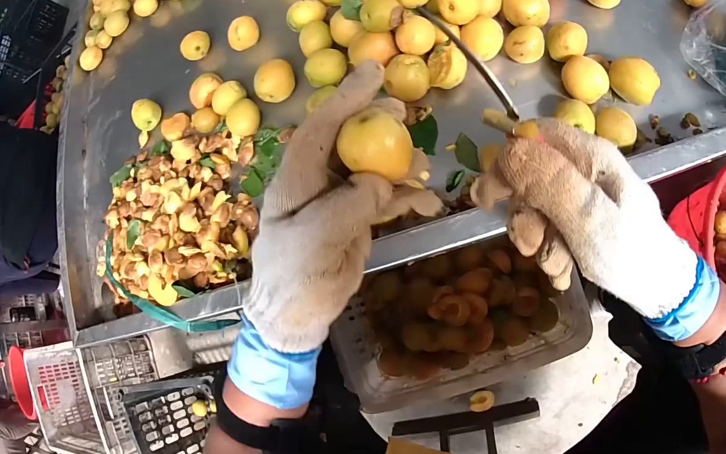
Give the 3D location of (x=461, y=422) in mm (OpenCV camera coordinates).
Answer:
(202, 412, 699)

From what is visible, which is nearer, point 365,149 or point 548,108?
point 365,149

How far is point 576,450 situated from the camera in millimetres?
385

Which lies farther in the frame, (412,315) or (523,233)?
(412,315)

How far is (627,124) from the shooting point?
288 mm

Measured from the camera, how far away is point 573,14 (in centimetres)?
35.9

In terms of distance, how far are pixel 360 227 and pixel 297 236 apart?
0.118ft

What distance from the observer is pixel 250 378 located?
0.740ft

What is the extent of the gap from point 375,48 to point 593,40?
0.855 feet

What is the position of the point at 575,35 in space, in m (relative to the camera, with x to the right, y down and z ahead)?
(0.220, -0.202, 0.312)

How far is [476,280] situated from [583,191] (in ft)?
1.396

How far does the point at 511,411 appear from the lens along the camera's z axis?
679mm

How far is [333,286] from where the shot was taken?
21.3 cm

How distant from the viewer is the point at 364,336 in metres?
0.617

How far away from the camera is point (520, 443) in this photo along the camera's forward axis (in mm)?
682

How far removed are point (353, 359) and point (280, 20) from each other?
51.3 cm

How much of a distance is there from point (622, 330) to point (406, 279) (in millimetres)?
426

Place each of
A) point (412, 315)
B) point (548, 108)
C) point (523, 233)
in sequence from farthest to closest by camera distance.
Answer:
point (412, 315) → point (548, 108) → point (523, 233)

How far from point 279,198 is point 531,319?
1.559 feet

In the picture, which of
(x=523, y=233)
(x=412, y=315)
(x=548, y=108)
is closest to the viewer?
(x=523, y=233)

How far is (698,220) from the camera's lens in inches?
17.50

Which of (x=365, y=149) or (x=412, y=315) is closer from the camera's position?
(x=365, y=149)

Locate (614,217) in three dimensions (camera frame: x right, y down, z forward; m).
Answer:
(0.121, -0.005, 0.154)
